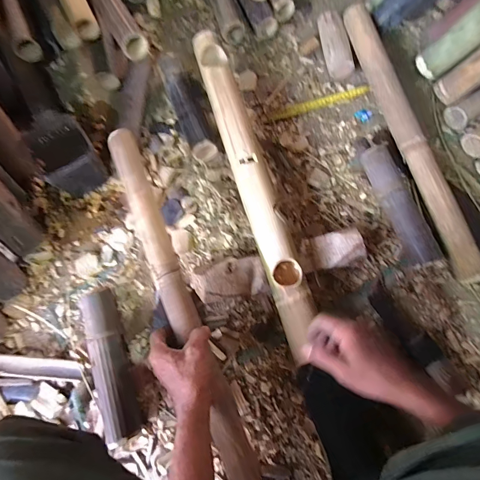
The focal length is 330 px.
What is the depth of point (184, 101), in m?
0.709
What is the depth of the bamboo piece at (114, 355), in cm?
59.8
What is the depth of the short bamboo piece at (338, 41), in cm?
79.8
